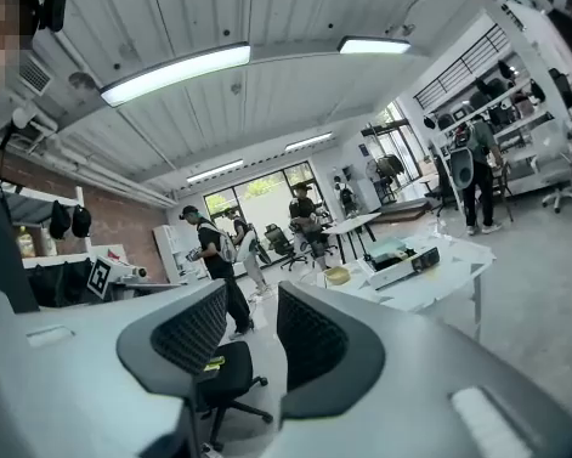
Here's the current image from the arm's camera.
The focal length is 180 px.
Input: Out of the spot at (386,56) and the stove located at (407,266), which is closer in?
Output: The stove located at (407,266) is closest.
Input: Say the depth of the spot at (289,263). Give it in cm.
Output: Close to 438.5 cm.
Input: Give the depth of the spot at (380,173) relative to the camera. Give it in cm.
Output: Maybe 491.6 cm.
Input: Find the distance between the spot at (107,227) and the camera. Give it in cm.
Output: 190.7 cm.
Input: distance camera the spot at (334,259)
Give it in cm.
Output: The depth is 367.1 cm.
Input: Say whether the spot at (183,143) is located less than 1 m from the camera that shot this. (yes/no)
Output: No.
